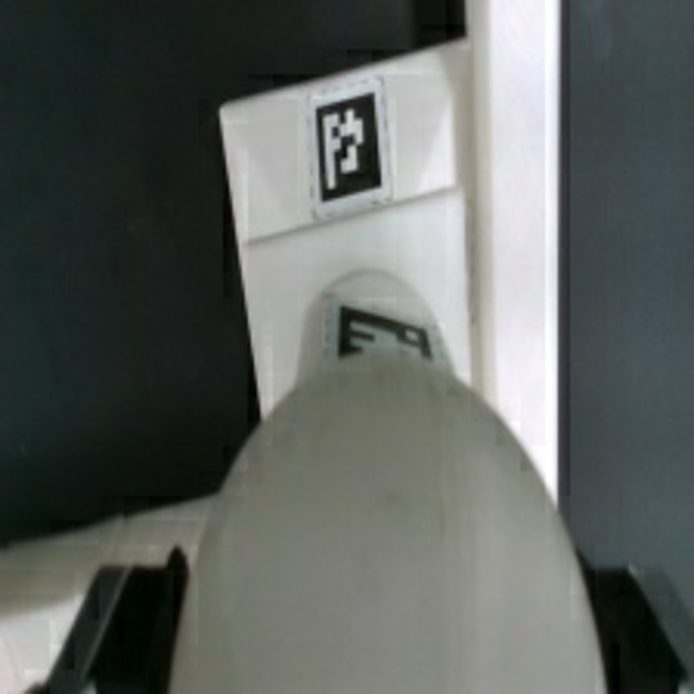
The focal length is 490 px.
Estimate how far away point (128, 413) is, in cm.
20.5
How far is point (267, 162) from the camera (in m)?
0.17
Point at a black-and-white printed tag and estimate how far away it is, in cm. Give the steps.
Position in the image: (351, 168)
Edges: (312, 149), (386, 144)
Size in pixels = √((386 − 312)² + (149 − 144)²) = 74 px
Real size ≈ 2.6 cm
Distance = focal length × real size ÷ size in pixels = 490 × 2.6 ÷ 74 = 17.2 cm
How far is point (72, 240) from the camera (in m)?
0.19
